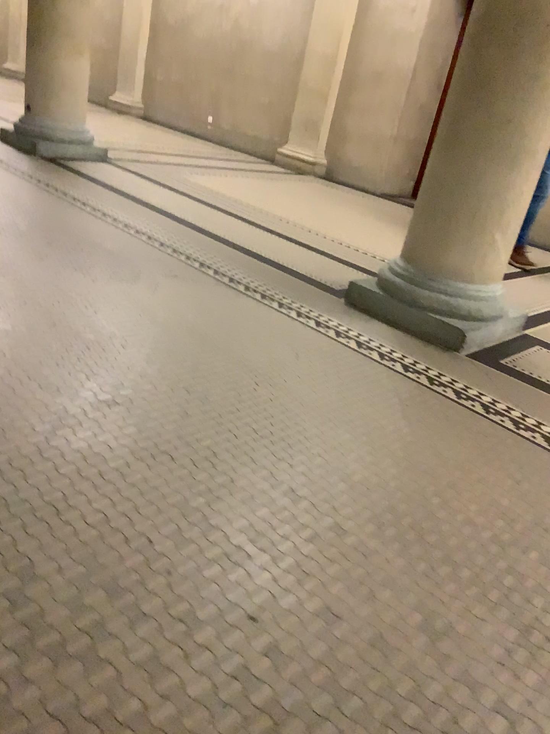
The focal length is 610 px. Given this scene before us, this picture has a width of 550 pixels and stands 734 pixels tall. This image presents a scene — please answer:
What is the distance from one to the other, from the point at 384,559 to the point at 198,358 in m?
1.11

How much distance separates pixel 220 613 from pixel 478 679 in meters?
0.53

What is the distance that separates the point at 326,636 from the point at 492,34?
258 cm

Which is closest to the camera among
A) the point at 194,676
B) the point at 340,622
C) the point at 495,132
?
the point at 194,676

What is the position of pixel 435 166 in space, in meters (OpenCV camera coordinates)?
(0.78, -0.93, 2.96)

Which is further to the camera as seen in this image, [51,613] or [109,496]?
[109,496]

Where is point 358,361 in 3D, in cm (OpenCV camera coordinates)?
(36, 1, 260)

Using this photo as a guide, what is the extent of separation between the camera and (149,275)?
10.3 ft

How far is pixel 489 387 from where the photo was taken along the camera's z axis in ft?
8.57

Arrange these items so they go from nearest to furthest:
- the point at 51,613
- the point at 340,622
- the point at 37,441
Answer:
the point at 51,613 → the point at 340,622 → the point at 37,441

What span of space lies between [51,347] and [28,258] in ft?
3.63

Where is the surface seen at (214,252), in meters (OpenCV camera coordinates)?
(-0.37, -0.66, 3.80)

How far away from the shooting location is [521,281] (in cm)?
428

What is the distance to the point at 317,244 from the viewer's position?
14.6ft

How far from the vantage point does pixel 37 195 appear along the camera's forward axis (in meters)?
4.28

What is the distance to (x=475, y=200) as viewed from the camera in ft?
9.37

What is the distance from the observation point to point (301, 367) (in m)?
2.42

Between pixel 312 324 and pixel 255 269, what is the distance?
0.83 meters

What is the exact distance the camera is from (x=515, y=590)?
146 centimetres

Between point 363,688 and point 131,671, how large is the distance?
1.39 feet

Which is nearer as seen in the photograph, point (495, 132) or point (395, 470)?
point (395, 470)

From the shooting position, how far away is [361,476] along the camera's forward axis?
5.88 ft

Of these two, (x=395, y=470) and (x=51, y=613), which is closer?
(x=51, y=613)
